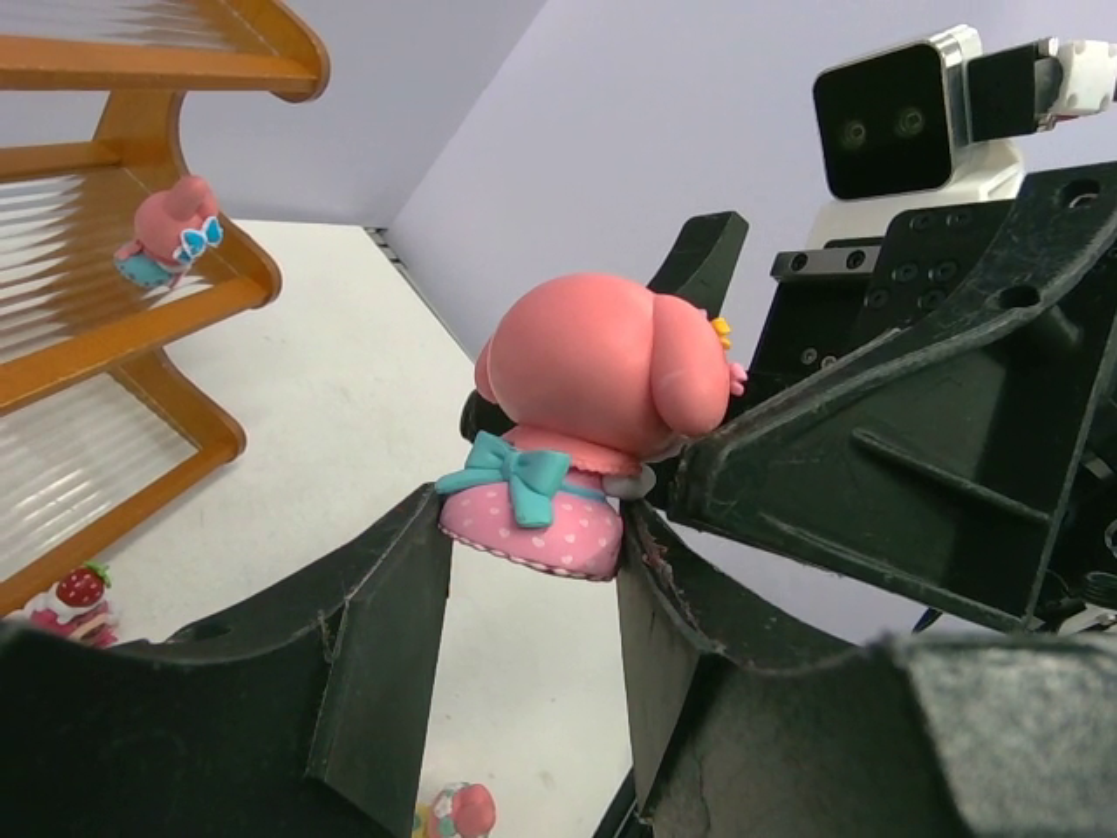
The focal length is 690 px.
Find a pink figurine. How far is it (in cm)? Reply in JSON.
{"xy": [606, 370], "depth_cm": 12.0}
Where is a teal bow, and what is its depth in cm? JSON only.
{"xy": [533, 475], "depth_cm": 11.8}
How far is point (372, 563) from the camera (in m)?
0.098
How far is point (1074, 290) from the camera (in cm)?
14.6
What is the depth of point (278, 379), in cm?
63.9
